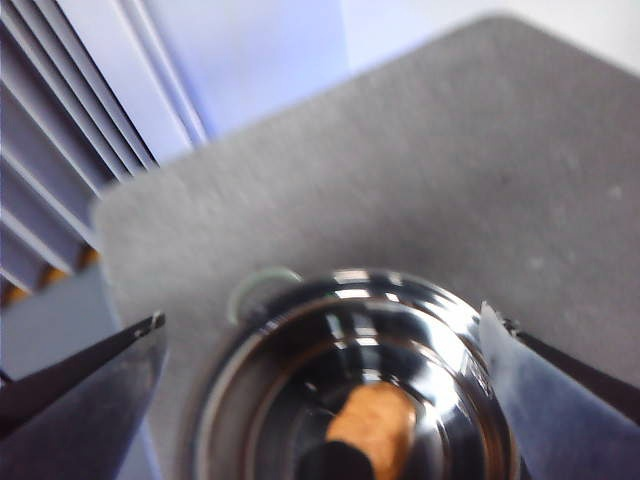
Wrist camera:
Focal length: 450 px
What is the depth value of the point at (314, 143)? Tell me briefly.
The distance from the camera to the point at (314, 143) is 68 cm.
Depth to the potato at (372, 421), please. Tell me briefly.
Measured from the camera, the potato at (372, 421) is 33 cm away.
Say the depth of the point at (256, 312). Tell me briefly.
The z-distance from the camera to the point at (256, 312) is 35 cm.
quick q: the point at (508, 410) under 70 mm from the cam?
no
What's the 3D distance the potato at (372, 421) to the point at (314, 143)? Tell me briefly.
Between the potato at (372, 421) and the point at (314, 143), the distance is 45 cm.
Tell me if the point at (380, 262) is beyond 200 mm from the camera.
yes
